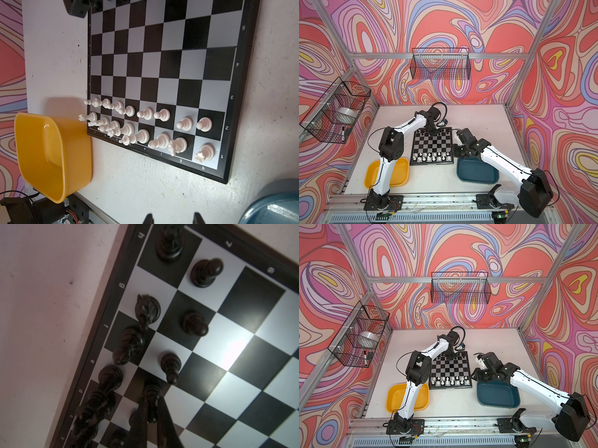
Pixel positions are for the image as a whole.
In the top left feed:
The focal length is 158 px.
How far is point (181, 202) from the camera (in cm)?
24.0
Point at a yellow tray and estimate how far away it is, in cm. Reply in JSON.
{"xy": [51, 150], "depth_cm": 45.0}
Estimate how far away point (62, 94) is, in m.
0.39
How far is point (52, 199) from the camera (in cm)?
32.4
